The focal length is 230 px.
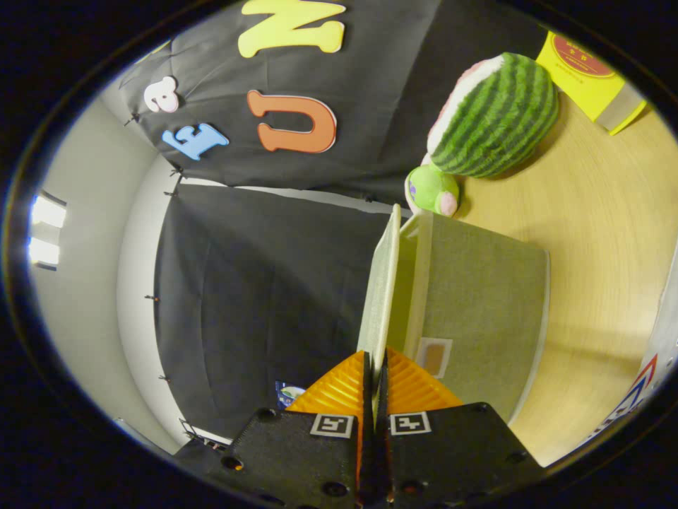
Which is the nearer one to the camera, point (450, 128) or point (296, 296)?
point (450, 128)

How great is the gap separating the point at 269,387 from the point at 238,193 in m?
1.167

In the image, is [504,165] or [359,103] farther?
[359,103]

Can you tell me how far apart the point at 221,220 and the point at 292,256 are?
0.496 metres

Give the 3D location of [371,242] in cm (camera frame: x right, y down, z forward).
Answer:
(13.8, -6.1, 97.5)

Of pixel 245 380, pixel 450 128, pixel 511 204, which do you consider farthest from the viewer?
pixel 245 380

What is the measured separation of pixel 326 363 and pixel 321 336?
0.534 feet

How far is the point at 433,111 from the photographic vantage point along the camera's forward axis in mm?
436

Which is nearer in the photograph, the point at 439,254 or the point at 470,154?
the point at 439,254

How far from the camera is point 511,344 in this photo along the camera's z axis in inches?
6.42

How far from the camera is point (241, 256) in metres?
1.108

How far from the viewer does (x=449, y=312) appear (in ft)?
0.535

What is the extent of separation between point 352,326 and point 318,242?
45.9cm

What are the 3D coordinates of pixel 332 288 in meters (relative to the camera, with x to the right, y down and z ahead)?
(-0.032, 0.174, 1.020)

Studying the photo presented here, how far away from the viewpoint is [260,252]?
109.4 cm

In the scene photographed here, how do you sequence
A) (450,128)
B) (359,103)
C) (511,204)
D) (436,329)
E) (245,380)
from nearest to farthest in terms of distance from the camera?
(436,329)
(450,128)
(511,204)
(359,103)
(245,380)

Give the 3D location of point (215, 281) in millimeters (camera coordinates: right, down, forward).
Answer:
(-668, 156, 1108)

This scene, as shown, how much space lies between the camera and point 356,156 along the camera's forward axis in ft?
2.430

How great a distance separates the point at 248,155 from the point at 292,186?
0.292 meters

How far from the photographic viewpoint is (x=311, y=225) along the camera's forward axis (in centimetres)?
103.8

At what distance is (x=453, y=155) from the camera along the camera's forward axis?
0.900 feet

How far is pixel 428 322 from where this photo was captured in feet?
0.523

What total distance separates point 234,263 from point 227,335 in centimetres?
43.0
